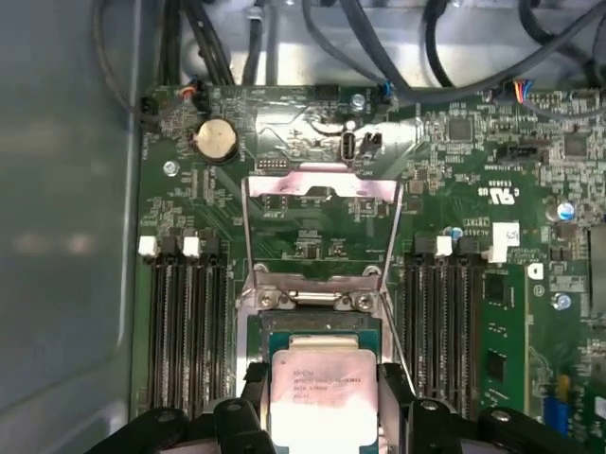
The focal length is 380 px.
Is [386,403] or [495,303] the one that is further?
[495,303]

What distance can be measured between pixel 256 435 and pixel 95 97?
0.14m

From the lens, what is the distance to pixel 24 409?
0.12 meters

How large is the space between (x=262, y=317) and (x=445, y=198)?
106 mm

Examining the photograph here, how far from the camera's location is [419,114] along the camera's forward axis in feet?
0.62

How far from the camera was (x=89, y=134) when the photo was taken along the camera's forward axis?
15.1 cm

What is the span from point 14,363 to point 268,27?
195 millimetres

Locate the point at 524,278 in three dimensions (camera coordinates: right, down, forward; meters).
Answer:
(0.090, 0.019, 0.151)

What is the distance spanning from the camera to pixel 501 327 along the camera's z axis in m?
0.16

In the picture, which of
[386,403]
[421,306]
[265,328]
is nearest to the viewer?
[386,403]

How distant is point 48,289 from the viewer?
12.9cm

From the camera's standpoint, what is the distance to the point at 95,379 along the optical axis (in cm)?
15.9

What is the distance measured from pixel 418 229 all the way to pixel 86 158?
0.15m

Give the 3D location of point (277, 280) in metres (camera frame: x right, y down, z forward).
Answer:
(-0.011, 0.024, 0.183)

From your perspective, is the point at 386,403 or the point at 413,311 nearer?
the point at 386,403

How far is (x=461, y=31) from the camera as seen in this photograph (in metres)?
0.21

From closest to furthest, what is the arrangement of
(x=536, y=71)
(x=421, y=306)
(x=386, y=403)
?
(x=386, y=403)
(x=421, y=306)
(x=536, y=71)

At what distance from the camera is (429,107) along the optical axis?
0.19 m

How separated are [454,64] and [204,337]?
19.6 cm

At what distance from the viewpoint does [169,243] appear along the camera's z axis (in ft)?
0.57

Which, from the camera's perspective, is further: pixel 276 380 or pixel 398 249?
pixel 398 249

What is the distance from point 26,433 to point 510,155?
0.23 metres

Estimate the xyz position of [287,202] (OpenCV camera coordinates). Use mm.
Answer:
(-7, -14, 188)
